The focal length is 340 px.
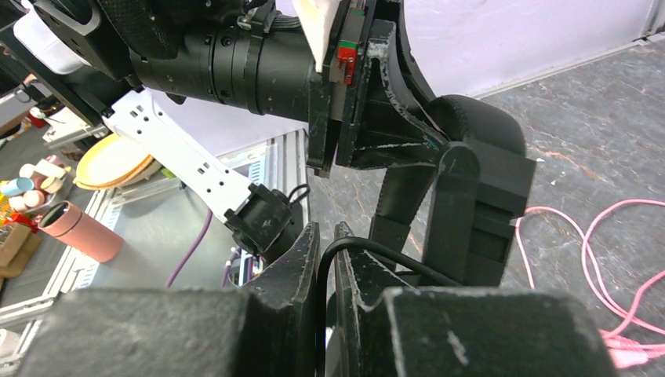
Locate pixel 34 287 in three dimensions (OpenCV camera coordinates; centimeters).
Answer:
(-177.8, 58.9, 201.9)

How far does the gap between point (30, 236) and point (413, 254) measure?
8.819 ft

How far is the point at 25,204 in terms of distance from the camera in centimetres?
231.3

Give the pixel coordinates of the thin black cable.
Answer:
(376, 250)

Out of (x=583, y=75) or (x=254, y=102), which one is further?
(x=583, y=75)

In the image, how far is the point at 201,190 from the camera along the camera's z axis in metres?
0.426

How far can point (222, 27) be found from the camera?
0.612 ft

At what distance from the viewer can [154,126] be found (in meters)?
0.411

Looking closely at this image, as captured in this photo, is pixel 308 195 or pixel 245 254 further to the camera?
pixel 308 195

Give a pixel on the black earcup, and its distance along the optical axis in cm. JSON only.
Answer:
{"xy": [478, 196], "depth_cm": 12.6}

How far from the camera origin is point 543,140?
0.543 m

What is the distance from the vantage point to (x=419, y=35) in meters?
0.630

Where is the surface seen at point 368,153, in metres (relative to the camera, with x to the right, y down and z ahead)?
(0.024, -0.023, 0.218)

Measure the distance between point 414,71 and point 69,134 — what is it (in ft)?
4.247

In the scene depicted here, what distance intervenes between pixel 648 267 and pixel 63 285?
3.192 ft

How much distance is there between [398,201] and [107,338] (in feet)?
0.769

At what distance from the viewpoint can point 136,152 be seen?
81.0 centimetres

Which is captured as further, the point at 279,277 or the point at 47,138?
the point at 47,138

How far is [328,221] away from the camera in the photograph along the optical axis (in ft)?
1.908
